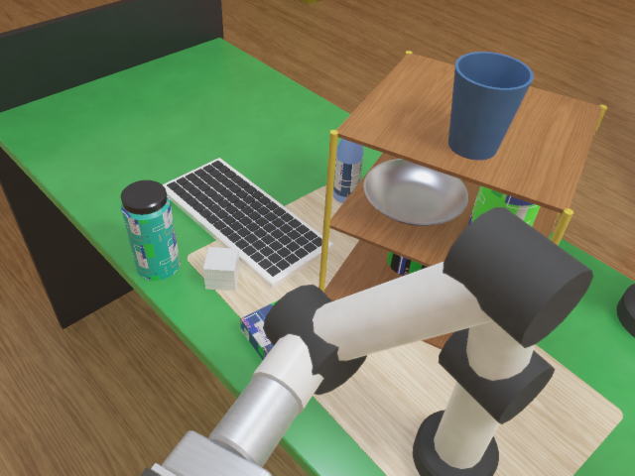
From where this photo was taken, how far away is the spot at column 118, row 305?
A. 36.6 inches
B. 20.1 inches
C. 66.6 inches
C.
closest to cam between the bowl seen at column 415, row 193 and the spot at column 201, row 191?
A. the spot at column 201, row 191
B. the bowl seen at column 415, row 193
B.
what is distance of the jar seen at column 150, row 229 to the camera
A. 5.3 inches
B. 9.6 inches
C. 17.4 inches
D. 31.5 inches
D.
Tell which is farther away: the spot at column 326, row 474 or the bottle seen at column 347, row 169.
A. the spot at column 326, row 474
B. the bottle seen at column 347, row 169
B.
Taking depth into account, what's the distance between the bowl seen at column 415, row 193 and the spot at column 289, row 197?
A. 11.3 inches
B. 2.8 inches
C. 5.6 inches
A.
